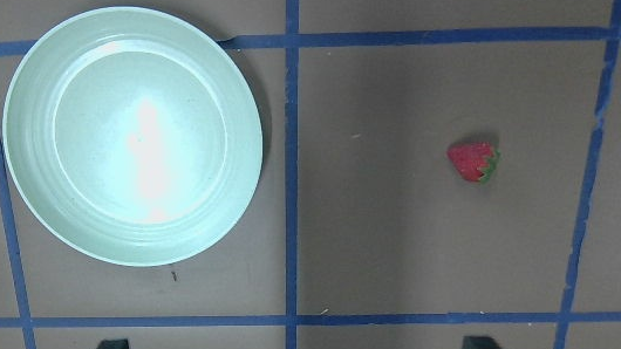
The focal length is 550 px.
How wide must the gripper open to fit around the plate (cm)? 19
How far from the camera would you say the plate is (cm)? 43
